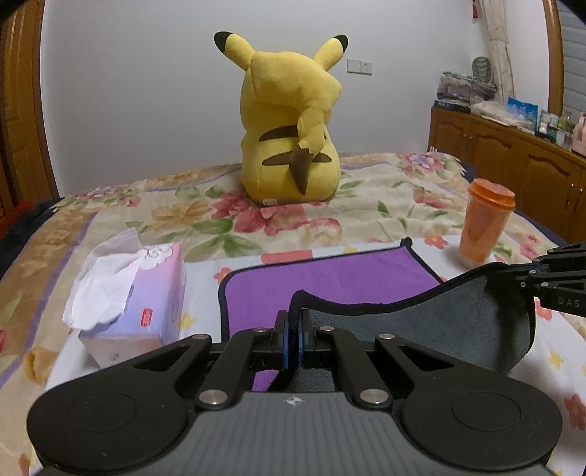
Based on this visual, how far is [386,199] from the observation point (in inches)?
25.07

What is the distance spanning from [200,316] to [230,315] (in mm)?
37

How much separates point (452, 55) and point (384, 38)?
59.5 cm

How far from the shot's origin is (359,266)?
37.6 centimetres

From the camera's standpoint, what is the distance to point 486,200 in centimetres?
31.4

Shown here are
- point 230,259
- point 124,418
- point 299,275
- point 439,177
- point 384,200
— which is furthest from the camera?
point 439,177

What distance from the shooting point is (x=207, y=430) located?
47mm

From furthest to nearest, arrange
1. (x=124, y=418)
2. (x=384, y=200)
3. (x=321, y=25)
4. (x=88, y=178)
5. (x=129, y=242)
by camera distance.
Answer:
(x=88, y=178) → (x=321, y=25) → (x=384, y=200) → (x=129, y=242) → (x=124, y=418)

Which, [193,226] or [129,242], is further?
[193,226]

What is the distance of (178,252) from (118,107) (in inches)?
56.23

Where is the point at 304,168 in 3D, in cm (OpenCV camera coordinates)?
(1.7, -17.2, 53.4)

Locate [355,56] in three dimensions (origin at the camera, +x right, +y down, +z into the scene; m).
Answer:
(0.355, -1.182, 1.298)

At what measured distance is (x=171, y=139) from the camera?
1.323m

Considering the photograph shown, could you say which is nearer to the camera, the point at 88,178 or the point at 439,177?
the point at 439,177

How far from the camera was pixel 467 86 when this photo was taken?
1.221 meters

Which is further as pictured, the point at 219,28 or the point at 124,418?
the point at 219,28

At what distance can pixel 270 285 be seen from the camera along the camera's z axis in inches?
13.39

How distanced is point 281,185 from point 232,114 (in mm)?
1054

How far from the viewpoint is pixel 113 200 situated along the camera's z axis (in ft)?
2.012

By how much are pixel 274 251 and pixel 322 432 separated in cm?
41.0

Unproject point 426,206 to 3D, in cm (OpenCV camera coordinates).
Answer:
(32.3, -11.7, 61.7)

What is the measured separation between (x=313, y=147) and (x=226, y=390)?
0.522 metres

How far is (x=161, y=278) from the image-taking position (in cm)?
26.0
